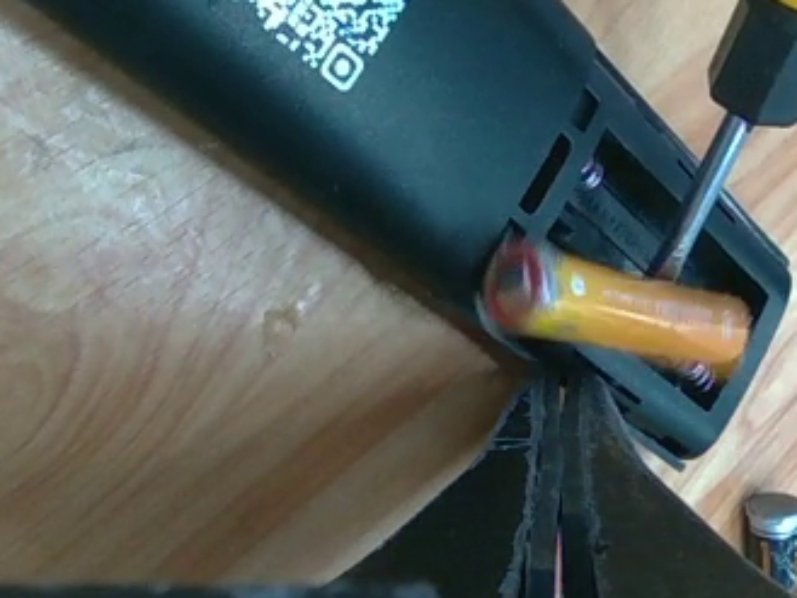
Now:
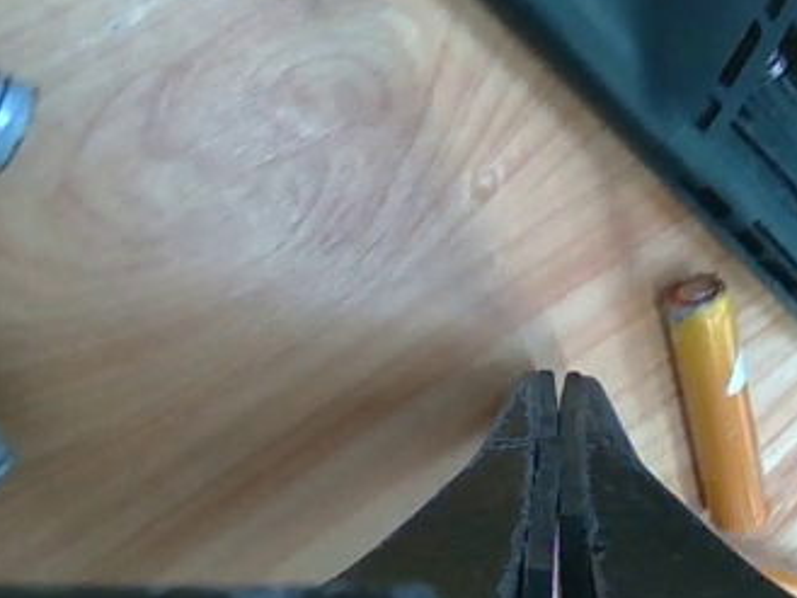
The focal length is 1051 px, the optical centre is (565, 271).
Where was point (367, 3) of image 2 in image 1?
[105, 147]
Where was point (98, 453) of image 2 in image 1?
out of view
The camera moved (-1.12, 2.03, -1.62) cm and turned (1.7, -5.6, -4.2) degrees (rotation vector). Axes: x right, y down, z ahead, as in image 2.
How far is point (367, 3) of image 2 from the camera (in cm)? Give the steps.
Same point in image 1: (105, 147)
Lens distortion: small
Corrected for the turn = (105, 147) rotated by (-1.7, 5.6, 4.2) degrees = (233, 154)
Disparity in y = 154 - 3 = 151 px
Pixels from centre = 154 - 271 = -117 px
Depth = (focal length · move down - pixels from centre · move ahead) / disparity = (1051 · 2.03 - (-117) · (-1.62)) / 151 = (2133.53 - 189.54) / 151 = 1943.99 / 151 = 12.9 cm
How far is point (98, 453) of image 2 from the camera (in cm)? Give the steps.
Same point in image 1: out of view, so can't triangulate
Estimated depth ≈ 11.9 cm
